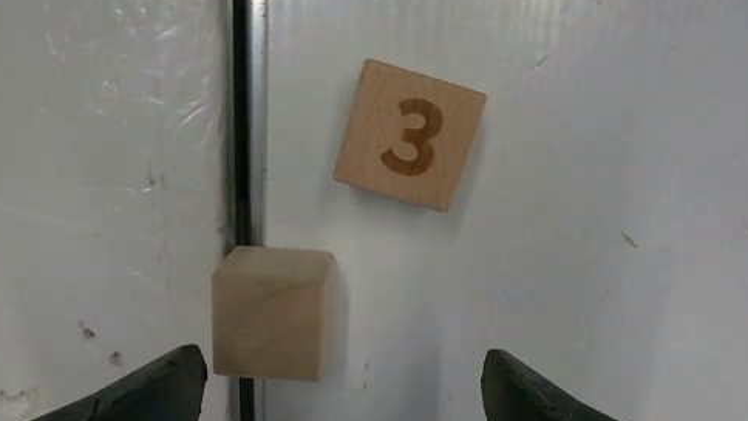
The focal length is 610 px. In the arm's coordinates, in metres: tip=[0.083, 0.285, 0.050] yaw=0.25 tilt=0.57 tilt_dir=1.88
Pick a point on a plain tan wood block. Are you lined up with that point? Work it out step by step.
Plain tan wood block: pixel (272, 293)
Where the gripper would land: (351, 304)
Offset right in the picture ≈ -0.018 m
Offset up in the picture ≈ 0.013 m
Picture right, in the arm's axes = (cos(yaw), sin(yaw)) = (cos(0.25), sin(0.25)) = (0.969, 0.247)
Picture up, in the arm's axes = (-sin(yaw), cos(yaw)) = (-0.247, 0.969)
Move = offset right × picture right + offset up × picture up = -0.018 × (0.969, 0.247) + 0.013 × (-0.247, 0.969) = (-0.021, 0.008) m
Goal = tip + move = (0.083, 0.285) + (-0.021, 0.008) = (0.062, 0.293) m
Length of the move = √((-0.021)² + 0.008²) = 0.022 m
Lined up (within 0.02 m)? 0.022 ≥ 0.02, so no
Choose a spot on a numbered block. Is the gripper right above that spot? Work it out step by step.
Numbered block: pixel (413, 126)
Where the gripper would land: (351, 304)
Offset right in the picture ≈ 0.017 m
Offset up in the picture ≈ 0.054 m
Picture right, in the arm's axes = (cos(yaw), sin(yaw)) = (cos(0.25), sin(0.25)) = (0.969, 0.247)
Picture up, in the arm's axes = (-sin(yaw), cos(yaw)) = (-0.247, 0.969)
Move = offset right × picture right + offset up × picture up = 0.017 × (0.969, 0.247) + 0.054 × (-0.247, 0.969) = (0.003, 0.057) m
Goal = tip + move = (0.083, 0.285) + (0.003, 0.057) = (0.086, 0.342) m
Length of the move = √(0.003² + 0.057²) = 0.057 m
Lined up (within 0.02 m)? 0.057 ≥ 0.02, so no
